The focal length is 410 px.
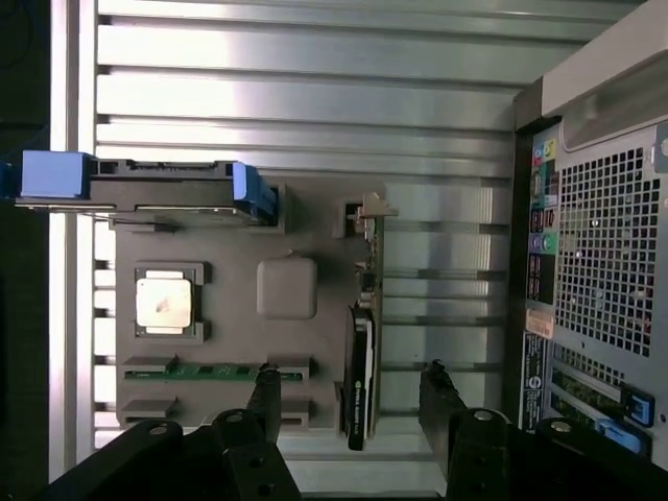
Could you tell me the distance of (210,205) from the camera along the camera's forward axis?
18.5 cm

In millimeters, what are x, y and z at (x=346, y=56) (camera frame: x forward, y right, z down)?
(337, 11, -164)

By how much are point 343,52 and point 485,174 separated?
0.156 meters

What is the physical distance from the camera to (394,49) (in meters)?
0.338

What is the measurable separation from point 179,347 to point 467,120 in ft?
0.995

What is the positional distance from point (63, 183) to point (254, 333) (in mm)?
194

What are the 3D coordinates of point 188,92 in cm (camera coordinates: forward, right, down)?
(33.6, -11.9, -13.4)

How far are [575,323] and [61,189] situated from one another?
0.302 m

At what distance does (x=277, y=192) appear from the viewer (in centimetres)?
29.8

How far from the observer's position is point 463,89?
0.341 m

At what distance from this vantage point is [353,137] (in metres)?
0.340

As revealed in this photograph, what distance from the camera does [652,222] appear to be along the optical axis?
209mm

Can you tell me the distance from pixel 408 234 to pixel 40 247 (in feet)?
4.084

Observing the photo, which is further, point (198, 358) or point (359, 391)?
point (198, 358)

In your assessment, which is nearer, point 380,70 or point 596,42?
point 596,42

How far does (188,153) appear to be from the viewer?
338mm

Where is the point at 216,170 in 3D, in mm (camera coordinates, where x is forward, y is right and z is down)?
(185, -53, -38)

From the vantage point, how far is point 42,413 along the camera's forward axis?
1.201m

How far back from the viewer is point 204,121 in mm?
337

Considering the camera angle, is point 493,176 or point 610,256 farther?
point 493,176

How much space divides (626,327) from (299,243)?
0.227 meters
